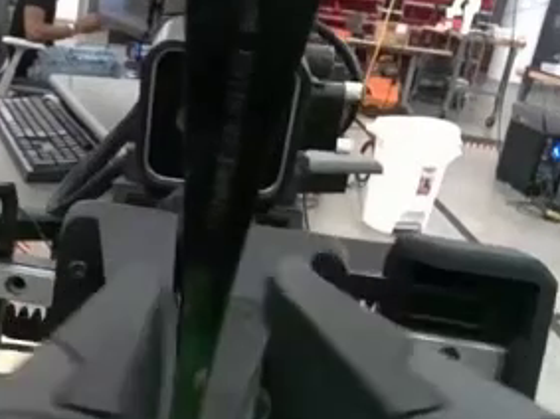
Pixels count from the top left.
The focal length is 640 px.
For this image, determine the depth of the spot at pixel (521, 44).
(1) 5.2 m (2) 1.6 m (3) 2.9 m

1

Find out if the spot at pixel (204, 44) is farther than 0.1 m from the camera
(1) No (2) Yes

1

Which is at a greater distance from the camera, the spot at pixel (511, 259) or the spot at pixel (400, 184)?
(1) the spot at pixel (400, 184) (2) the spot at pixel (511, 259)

1

